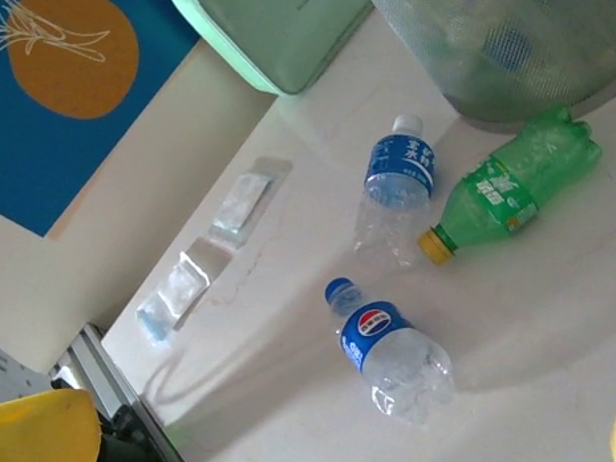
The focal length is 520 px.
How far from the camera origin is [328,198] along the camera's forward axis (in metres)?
0.604

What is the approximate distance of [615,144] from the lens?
41.0 cm

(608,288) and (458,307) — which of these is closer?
(608,288)

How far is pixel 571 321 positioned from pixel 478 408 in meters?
0.091

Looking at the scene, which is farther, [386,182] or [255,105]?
[255,105]

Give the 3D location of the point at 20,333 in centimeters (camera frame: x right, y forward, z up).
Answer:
(-39.8, 75.0, -14.3)

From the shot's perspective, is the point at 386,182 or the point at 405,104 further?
the point at 405,104

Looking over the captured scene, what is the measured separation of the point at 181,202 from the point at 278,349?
0.383 meters

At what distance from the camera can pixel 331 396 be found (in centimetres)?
45.6

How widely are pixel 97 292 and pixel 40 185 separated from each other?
7.04 inches

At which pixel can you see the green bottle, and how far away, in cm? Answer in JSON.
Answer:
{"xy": [510, 185], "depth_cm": 39.0}

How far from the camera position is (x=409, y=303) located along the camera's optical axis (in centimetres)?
45.6

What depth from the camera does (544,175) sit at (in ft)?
1.275

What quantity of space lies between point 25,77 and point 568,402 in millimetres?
690

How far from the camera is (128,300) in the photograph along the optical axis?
2.710 feet

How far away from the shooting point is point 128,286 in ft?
2.687

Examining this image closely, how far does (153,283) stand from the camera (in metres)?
0.741

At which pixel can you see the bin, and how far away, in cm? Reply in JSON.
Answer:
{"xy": [563, 45], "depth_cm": 38.6}

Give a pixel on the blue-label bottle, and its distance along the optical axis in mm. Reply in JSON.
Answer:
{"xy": [393, 185], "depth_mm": 472}

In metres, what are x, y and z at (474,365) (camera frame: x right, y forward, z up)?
(0.127, 0.388, -0.103)
